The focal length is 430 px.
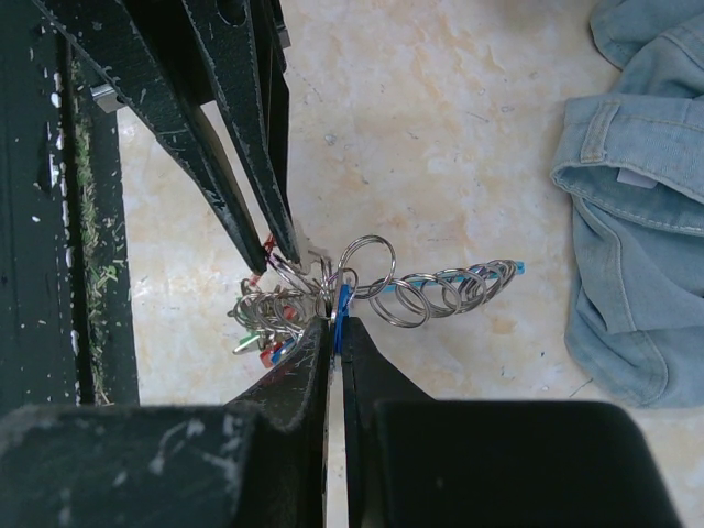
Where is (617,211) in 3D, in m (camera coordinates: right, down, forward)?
(0.193, -0.041, 0.310)

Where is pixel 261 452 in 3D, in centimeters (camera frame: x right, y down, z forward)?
(-0.7, 1.4, 3.2)

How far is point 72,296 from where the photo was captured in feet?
1.05

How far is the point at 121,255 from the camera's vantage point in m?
0.34

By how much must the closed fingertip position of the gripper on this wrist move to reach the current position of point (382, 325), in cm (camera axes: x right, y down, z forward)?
(2.7, 2.3, 17.6)

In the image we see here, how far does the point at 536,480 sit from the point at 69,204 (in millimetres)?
383

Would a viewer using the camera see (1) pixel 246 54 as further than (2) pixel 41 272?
No

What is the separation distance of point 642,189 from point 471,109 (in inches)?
5.53

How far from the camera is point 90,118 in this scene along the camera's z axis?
1.121ft

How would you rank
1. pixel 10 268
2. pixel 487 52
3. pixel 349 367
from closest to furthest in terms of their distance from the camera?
pixel 349 367, pixel 10 268, pixel 487 52

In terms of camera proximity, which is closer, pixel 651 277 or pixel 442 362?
pixel 651 277

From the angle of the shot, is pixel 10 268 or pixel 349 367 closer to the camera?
pixel 349 367

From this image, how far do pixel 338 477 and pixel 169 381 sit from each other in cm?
29.9

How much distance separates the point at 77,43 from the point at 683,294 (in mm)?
330

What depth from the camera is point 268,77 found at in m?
0.15

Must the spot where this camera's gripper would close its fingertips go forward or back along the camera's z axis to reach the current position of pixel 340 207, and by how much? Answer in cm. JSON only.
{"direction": "forward", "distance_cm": 18.6}

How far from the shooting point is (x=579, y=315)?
32.1 cm

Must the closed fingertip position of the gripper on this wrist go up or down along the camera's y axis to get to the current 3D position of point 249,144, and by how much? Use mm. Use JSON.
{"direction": "up", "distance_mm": 58}

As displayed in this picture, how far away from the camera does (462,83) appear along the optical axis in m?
0.35

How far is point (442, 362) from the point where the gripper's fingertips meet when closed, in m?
0.20

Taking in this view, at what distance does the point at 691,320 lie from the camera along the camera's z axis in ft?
0.89

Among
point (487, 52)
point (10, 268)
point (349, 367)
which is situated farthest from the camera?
point (487, 52)

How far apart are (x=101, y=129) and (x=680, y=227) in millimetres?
440

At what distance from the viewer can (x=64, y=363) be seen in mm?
313

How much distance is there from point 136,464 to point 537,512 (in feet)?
0.09

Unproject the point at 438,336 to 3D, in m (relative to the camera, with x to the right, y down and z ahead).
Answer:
(0.066, 0.052, 0.328)

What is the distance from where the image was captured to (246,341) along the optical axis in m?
0.31
